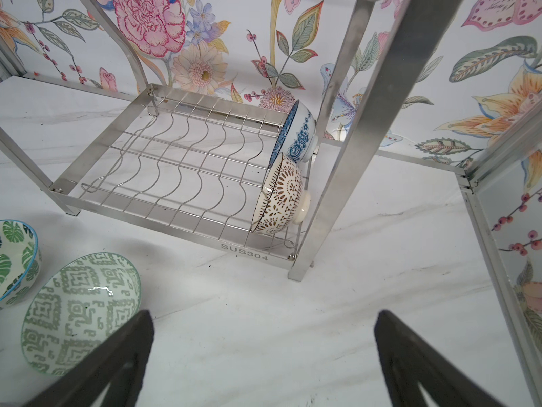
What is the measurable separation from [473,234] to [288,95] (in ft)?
1.432

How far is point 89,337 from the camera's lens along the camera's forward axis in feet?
0.901

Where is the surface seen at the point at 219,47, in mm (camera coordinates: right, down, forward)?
(-110, -308, 460)

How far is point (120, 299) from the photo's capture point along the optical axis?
30.0 cm

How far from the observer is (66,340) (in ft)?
0.865

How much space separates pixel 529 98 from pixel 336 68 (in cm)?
37.0

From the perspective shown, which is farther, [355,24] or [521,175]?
[521,175]

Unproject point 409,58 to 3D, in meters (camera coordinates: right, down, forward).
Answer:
(0.066, -0.065, 0.107)

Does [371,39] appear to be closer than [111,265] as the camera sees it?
No

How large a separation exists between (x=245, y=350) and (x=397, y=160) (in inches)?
18.04

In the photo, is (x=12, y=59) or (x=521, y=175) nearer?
(x=521, y=175)

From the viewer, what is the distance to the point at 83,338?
272 mm

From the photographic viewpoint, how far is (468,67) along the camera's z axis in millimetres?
399

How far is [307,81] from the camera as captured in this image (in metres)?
0.479

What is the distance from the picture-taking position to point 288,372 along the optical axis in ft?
0.949

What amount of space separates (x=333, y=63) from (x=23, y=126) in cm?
67.0

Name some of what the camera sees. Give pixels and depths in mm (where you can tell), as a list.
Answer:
- geometric bowl [82,313]: 286 mm
- brown lattice bowl [279,197]: 272 mm
- dish rack [192,169]
- blue floral bowl [297,133]: 338 mm

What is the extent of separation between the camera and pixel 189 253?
0.354 meters
